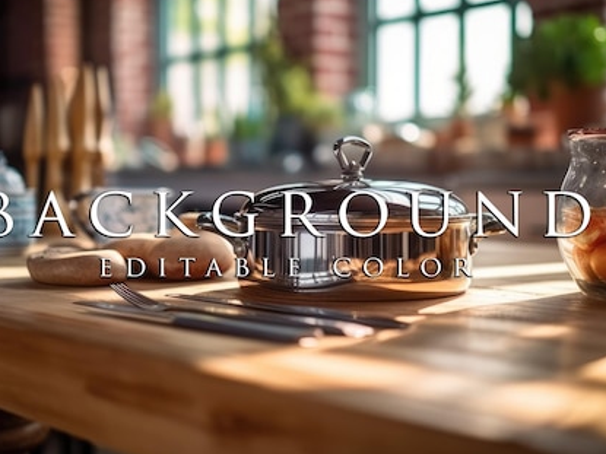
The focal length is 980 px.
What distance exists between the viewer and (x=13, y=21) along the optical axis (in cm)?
595

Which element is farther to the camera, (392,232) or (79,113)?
(79,113)

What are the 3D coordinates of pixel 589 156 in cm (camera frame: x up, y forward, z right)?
(7, 96, 28)

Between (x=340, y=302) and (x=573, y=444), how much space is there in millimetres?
481

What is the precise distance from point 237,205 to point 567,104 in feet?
4.69

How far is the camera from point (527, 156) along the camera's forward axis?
301cm

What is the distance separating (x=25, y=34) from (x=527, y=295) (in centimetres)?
546

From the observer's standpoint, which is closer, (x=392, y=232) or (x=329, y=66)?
(x=392, y=232)

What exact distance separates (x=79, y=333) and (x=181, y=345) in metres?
0.09

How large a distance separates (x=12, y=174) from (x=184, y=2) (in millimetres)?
4108

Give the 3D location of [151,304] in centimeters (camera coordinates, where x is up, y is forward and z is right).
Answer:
(-7, 84, -13)

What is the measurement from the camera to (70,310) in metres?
0.82

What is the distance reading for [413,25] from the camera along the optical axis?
165 inches

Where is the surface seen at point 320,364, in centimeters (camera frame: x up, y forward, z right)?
(-8, 59, 1)

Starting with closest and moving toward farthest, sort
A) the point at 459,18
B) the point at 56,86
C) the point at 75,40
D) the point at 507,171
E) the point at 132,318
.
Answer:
the point at 132,318, the point at 56,86, the point at 507,171, the point at 459,18, the point at 75,40

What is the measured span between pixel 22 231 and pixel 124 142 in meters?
3.78

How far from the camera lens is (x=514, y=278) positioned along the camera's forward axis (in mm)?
1137

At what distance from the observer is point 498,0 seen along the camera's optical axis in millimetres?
3793

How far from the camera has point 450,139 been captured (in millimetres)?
3511

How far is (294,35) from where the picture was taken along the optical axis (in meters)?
4.44

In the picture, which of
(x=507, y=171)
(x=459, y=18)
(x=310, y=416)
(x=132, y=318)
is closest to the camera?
(x=310, y=416)

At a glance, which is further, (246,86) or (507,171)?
(246,86)

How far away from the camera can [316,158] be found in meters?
4.05
